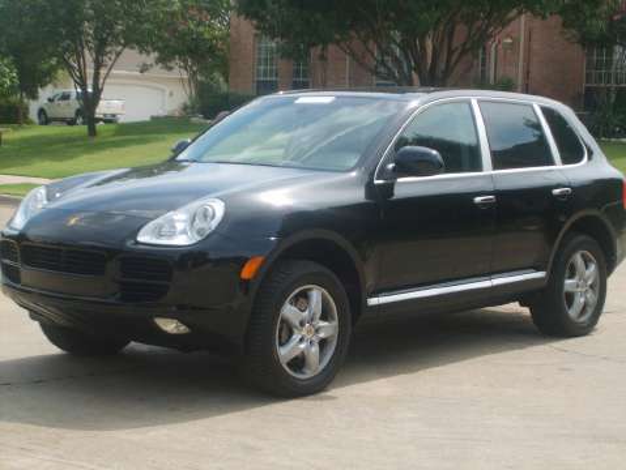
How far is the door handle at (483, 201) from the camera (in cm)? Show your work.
Opposite edges: (472, 202), (496, 199)
Physical span ~ 14.6 cm
Span in pixels = sqrt((496 - 472)**2 + (202 - 199)**2) = 24 px
Focal length ~ 1300 px
Depth = focal length * physical span / span in pixels = 1300 * 14.6 / 24 = 790.8 cm
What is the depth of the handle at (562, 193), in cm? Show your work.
Opposite edges: (551, 193), (571, 192)
Physical span ~ 13.8 cm
Span in pixels = sqrt((571 - 551)**2 + (193 - 192)**2) = 20 px
Depth = focal length * physical span / span in pixels = 1300 * 13.8 / 20 = 897.0 cm
